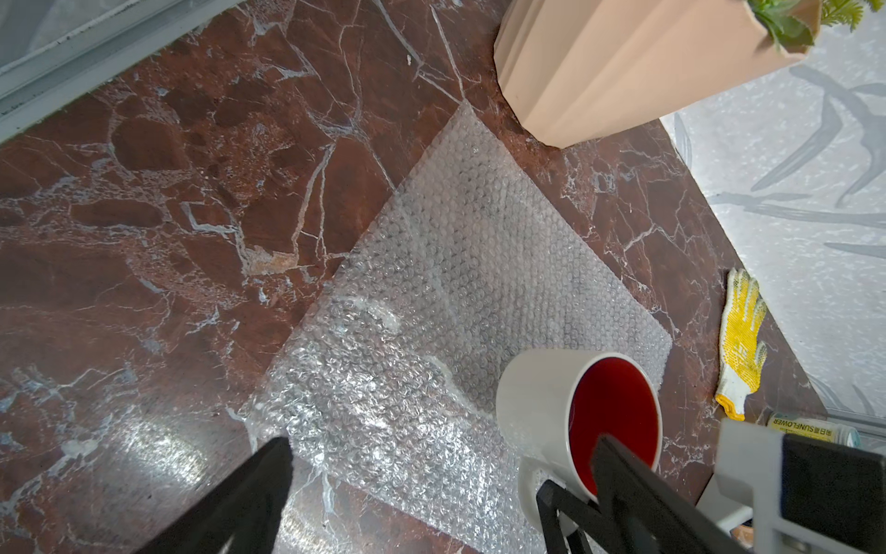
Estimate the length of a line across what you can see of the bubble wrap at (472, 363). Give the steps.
True span ≈ 30.8 cm
Edge pixels: (378, 498), (569, 226)
Apparent span = √((569 - 378)² + (498 - 226)²) = 332 px
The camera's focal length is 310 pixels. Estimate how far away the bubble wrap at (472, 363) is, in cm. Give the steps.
Distance from the camera = focal length · true span / apparent span = 310 · 30.8 / 332 = 28.8 cm
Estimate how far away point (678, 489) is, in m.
0.41
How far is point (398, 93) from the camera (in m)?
0.27
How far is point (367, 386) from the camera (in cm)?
24.1
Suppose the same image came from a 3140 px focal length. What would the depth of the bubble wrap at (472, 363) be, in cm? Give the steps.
Distance from the camera = focal length · true span / apparent span = 3140 · 30.8 / 332 = 291.3 cm
